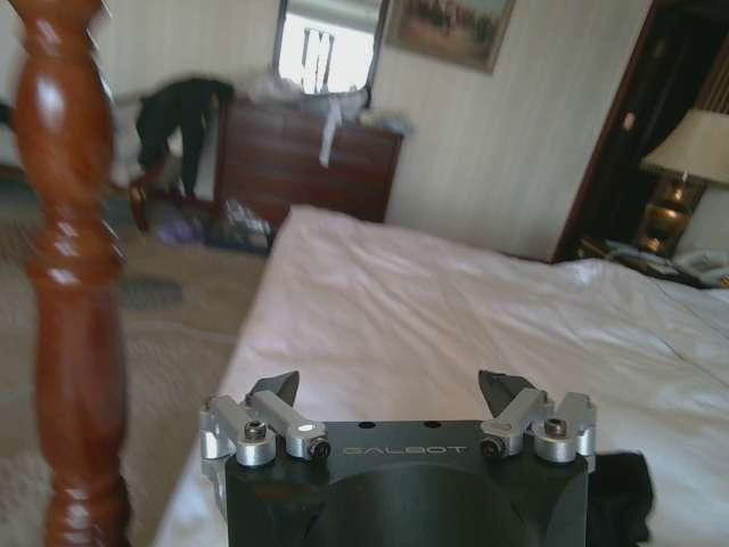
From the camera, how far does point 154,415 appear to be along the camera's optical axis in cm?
141.3

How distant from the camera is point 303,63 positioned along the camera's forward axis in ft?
10.13

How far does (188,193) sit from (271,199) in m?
0.55

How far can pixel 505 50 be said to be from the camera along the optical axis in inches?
125.95

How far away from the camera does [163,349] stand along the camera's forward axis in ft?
5.69

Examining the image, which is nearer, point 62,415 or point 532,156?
point 62,415

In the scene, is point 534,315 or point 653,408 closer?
point 653,408

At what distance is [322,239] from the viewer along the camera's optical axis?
134.4cm

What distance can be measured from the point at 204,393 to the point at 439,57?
9.106 feet

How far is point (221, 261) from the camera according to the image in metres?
2.62

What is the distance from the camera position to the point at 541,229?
373.9 centimetres

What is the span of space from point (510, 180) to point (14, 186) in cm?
357.2

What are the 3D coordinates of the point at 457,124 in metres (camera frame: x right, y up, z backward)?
(0.686, 1.168, -3.375)

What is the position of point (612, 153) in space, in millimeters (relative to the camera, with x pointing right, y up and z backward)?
(1880, 968, -3409)

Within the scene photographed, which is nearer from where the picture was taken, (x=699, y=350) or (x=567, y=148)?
(x=699, y=350)

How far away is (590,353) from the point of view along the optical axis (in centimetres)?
104.7

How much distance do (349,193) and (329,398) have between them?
247.8cm

